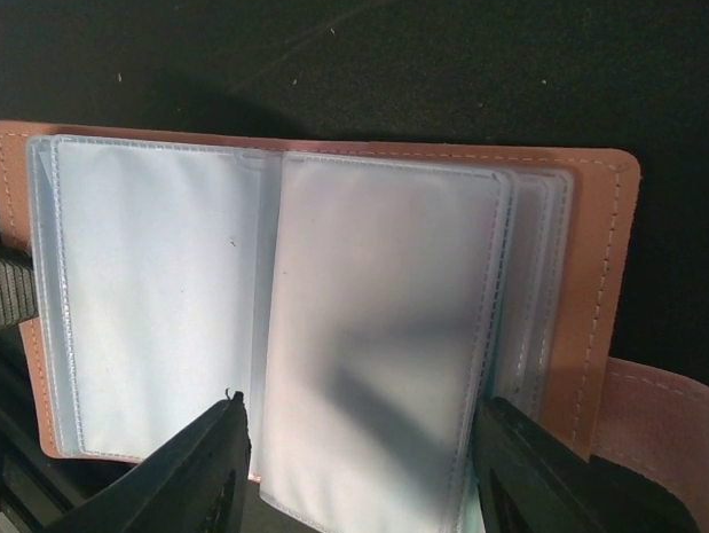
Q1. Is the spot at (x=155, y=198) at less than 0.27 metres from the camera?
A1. Yes

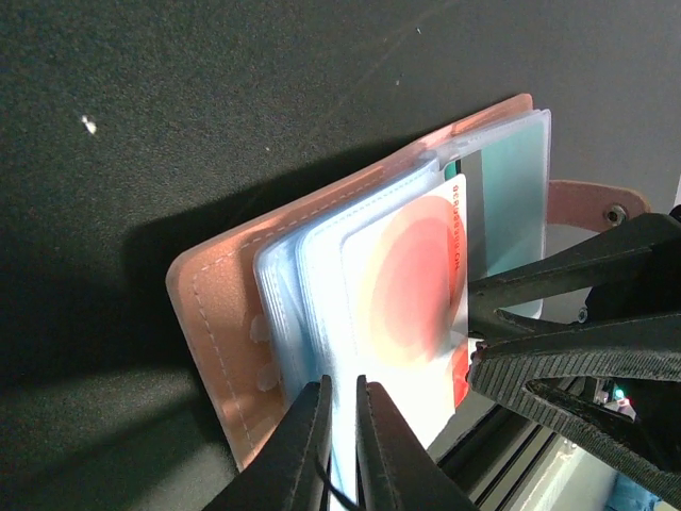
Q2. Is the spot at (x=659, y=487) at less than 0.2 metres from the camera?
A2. Yes

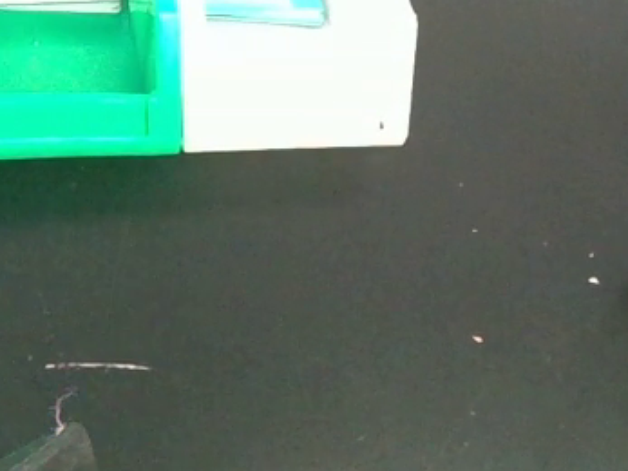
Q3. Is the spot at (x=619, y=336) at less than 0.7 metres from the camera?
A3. Yes

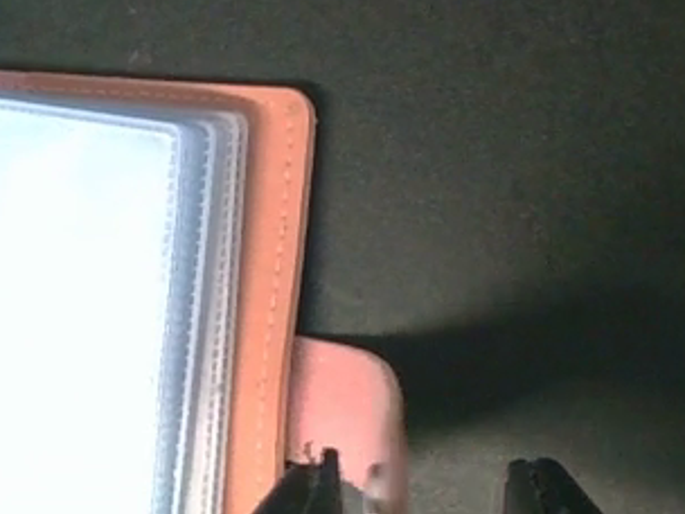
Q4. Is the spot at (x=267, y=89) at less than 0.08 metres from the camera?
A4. No

